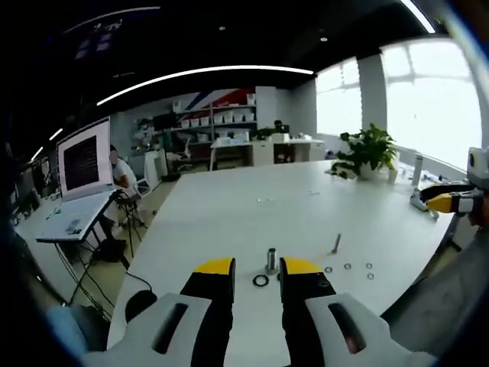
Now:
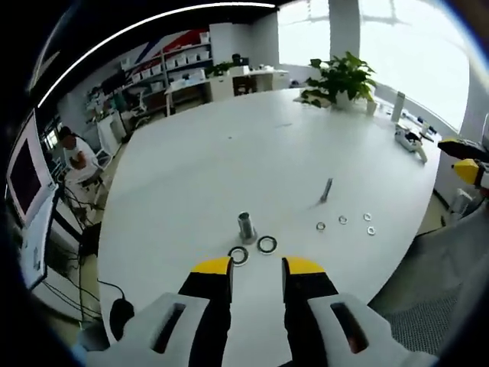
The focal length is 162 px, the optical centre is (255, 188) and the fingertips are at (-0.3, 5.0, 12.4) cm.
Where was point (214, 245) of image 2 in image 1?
[241, 272]
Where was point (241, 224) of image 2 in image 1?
[269, 256]
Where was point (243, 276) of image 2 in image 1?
[262, 296]
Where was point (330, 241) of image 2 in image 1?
[334, 279]
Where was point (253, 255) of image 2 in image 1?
[273, 282]
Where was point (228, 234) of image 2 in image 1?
[255, 265]
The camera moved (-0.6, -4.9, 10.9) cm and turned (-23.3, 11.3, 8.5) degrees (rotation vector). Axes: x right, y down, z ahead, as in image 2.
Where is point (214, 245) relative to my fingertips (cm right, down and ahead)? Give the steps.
Match in image 1: (241, 272)
Lens distortion: too large to triangulate
Estimated depth ≈ 26.7 cm
Right of the camera ≈ -7.3 cm
Down from the camera ≈ 10.1 cm
Offset = (right, down, depth) - fingertips = (-7.3, 10.1, 26.7) - (-0.3, 5.0, 12.4) = (-7.0, 5.1, 14.3) cm
Is that point where the fingertips would close? no
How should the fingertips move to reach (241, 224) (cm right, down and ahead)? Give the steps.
Match in image 1: (269, 256)
Lens distortion: too large to triangulate
Estimated depth ≈ 23.1 cm
Right of the camera ≈ -2.0 cm
Down from the camera ≈ 5.3 cm
Offset = (right, down, depth) - fingertips = (-2.0, 5.3, 23.1) - (-0.3, 5.0, 12.4) = (-1.7, 0.3, 10.7) cm
Is that point where the fingertips would close? no
